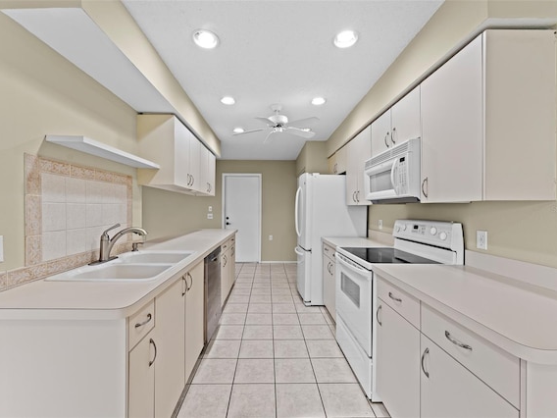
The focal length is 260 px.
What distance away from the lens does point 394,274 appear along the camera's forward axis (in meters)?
1.52

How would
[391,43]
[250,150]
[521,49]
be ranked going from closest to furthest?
[521,49]
[391,43]
[250,150]

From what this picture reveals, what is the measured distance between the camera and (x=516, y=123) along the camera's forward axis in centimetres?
125

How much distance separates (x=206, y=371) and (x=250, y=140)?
135 inches

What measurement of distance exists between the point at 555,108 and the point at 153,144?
109 inches

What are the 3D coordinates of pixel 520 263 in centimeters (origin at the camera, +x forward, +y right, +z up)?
(136, 123, -28)

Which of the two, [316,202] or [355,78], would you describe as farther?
[316,202]

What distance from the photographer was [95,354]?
0.99 meters

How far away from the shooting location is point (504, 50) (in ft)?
4.08

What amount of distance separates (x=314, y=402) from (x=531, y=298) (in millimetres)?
1389

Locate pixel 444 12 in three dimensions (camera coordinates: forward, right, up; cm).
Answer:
(149, 93, 110)

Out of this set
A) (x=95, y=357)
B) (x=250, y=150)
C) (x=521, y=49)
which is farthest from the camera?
(x=250, y=150)

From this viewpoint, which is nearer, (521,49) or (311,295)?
(521,49)

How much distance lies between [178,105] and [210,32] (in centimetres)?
90

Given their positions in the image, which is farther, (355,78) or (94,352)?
(355,78)

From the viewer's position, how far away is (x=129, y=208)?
2316 millimetres

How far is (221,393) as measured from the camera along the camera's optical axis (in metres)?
1.82

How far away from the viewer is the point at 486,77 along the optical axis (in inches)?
49.0

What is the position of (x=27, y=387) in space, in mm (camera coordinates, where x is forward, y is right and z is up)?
(979, -961, -682)

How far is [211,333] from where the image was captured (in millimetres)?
2478

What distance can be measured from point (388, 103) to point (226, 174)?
4404 mm

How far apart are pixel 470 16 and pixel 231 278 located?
12.2 feet

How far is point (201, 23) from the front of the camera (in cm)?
164
